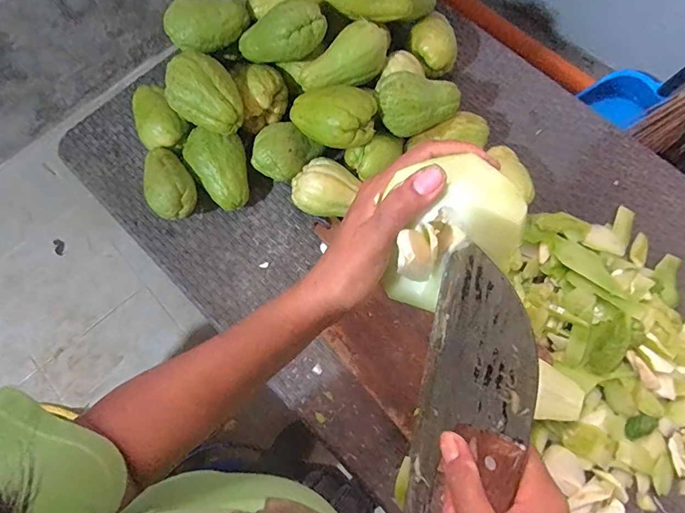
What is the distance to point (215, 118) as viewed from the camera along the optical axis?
603 millimetres

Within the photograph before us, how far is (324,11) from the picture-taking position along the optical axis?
646 mm

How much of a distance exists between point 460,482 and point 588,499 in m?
0.447

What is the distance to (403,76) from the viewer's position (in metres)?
0.607

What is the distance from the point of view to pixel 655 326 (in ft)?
1.945

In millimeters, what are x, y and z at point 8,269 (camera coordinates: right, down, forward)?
(-1082, 40, 1325)

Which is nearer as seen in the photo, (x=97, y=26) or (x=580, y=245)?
(x=580, y=245)

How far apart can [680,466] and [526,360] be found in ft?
1.841

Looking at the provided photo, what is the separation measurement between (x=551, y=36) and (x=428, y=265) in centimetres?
137.9

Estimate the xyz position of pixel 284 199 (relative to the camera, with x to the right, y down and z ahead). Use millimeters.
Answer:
(-98, -97, 701)

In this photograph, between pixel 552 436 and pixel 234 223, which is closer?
pixel 552 436

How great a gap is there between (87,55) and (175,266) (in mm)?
1146

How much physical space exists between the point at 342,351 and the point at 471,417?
35.8 centimetres

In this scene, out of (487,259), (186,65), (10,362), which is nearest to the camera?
(487,259)

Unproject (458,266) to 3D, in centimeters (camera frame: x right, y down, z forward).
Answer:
(7.4, 0.6, 26.9)

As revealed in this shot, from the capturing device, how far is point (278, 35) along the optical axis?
1.933 ft

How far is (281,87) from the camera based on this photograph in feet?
2.191

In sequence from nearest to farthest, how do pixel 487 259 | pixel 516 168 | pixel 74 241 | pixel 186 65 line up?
pixel 487 259 → pixel 186 65 → pixel 516 168 → pixel 74 241

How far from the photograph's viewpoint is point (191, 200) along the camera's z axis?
63.8 centimetres

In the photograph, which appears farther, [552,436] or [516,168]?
[516,168]

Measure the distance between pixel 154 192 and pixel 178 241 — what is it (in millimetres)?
97

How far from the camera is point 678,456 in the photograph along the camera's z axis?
0.588m

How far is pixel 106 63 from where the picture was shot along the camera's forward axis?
1.435 metres
